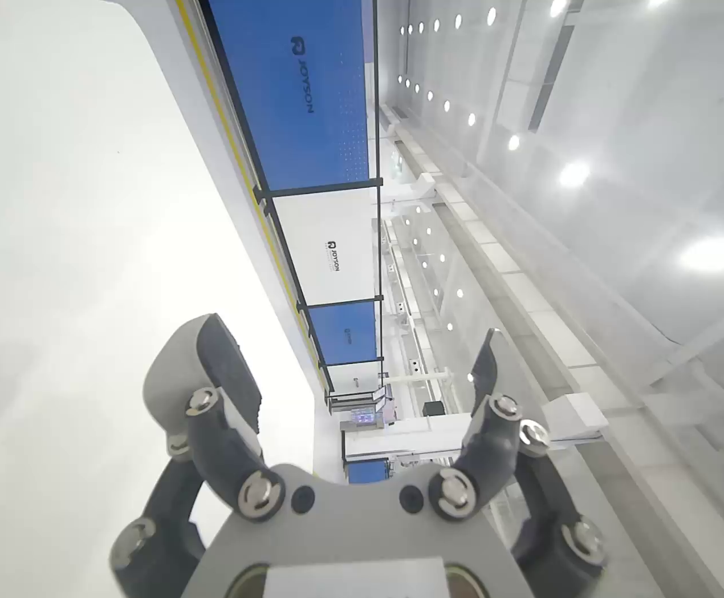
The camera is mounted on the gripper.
Query: Which is closest to the camera between point (342, 31) and point (124, 71)?
Result: Point (124, 71) is closer to the camera.
Query: i need the depth for point (553, 59)
Result: Depth: 3.2 m.
Query: Could you check if point (369, 304) is closer to the camera than 6.4 m?
Result: Yes
Query: Of point (600, 115) and point (618, 581), which sits deeper in the scene?
Result: My answer is point (600, 115).
Query: Can you tell how far point (614, 48) is from the camera?
Result: Maybe 2.5 m.
Query: Please determine how far apart point (342, 31) and point (369, 304) are.
Result: Roughly 2.1 m in a straight line.
